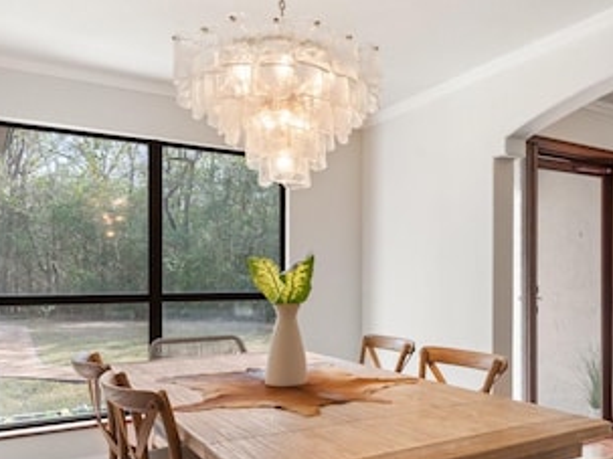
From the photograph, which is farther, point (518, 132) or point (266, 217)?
point (266, 217)

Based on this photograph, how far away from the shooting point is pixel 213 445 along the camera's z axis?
151 cm

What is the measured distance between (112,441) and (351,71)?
148cm

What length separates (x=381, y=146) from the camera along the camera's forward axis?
4534 millimetres

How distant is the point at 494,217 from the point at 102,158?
7.96 feet

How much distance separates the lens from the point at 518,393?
349cm

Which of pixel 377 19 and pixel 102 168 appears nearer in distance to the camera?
pixel 377 19

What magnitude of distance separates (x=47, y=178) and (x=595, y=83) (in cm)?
312

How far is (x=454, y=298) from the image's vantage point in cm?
366

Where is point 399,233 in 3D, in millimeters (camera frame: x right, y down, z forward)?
(664, 32, 4247)

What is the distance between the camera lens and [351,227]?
4708mm

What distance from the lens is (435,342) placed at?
381 centimetres

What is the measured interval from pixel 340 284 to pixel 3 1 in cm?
260

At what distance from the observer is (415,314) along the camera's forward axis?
4.03 m

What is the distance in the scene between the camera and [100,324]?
402cm

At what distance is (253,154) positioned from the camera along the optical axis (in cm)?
242

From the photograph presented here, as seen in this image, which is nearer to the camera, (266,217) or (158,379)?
(158,379)

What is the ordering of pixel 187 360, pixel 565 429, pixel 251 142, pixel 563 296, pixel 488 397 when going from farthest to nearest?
pixel 563 296 → pixel 187 360 → pixel 251 142 → pixel 488 397 → pixel 565 429

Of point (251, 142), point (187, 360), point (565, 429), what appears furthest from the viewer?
point (187, 360)

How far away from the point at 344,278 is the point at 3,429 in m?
2.30

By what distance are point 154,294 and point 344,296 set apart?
134 cm

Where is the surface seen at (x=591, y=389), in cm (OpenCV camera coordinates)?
(228, 128, 449)

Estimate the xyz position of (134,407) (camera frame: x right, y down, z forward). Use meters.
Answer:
(-0.43, 0.46, 1.65)
